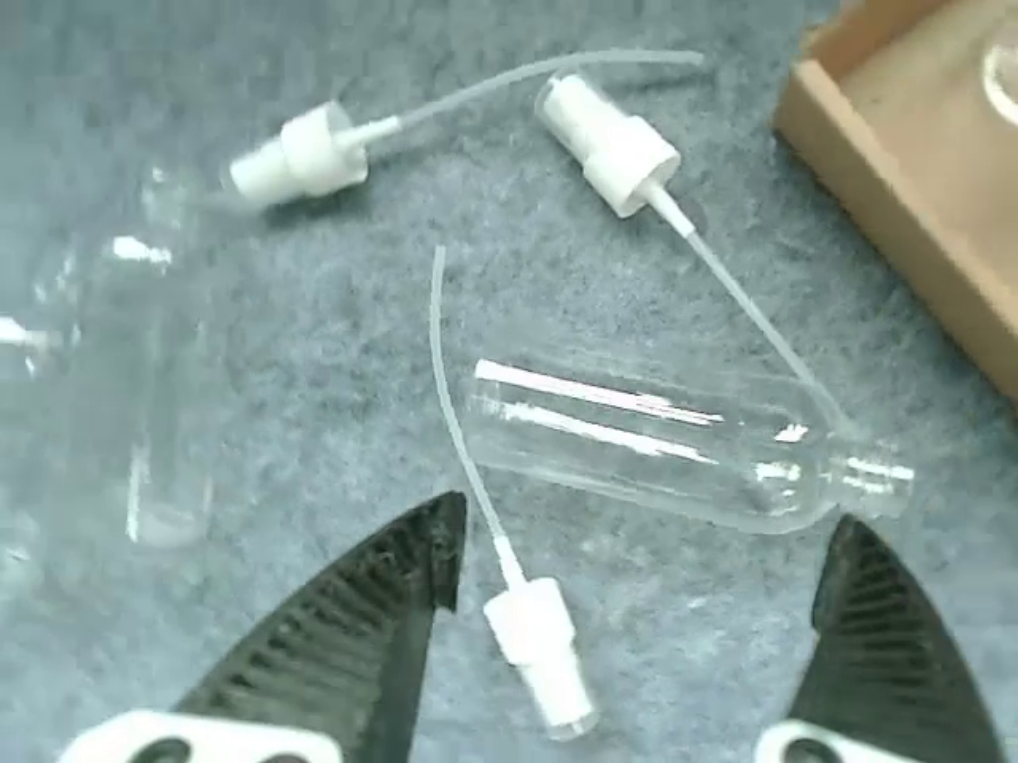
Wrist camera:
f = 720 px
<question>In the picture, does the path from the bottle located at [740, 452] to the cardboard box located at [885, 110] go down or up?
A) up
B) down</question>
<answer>A)</answer>
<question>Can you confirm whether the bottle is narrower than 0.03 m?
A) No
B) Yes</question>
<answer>A)</answer>
